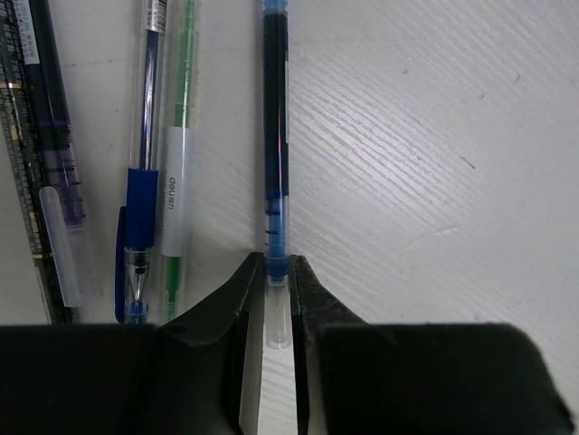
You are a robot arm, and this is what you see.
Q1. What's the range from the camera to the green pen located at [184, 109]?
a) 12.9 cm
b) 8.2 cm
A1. a

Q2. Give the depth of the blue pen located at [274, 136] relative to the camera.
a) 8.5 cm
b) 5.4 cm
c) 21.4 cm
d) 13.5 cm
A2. d

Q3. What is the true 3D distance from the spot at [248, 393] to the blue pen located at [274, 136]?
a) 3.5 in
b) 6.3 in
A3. a

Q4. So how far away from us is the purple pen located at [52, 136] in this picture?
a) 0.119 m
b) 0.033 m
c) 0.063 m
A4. a

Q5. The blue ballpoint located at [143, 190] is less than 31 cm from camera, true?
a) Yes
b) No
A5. a

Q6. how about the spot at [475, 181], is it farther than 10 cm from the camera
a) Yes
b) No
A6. a

